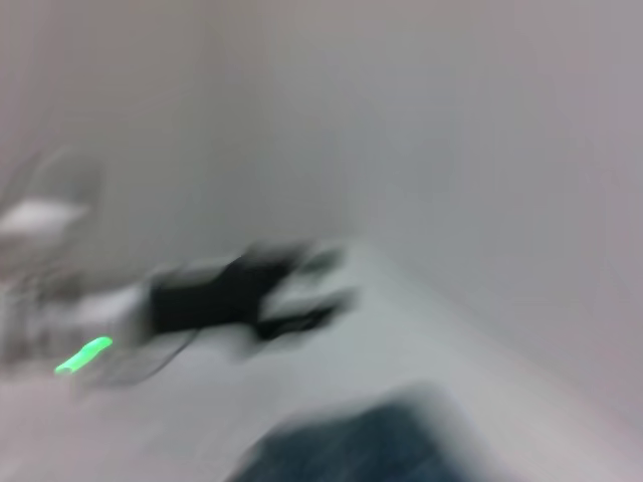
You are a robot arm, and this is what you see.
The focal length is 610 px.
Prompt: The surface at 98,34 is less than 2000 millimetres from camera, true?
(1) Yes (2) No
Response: 1

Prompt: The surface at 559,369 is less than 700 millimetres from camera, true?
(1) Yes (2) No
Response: 1

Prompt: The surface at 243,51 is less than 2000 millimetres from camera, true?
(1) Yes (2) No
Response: 1

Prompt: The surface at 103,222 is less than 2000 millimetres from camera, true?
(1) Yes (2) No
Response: 1

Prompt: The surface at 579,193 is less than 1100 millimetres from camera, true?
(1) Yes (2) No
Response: 1

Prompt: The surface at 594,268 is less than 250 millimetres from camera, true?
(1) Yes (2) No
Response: 2

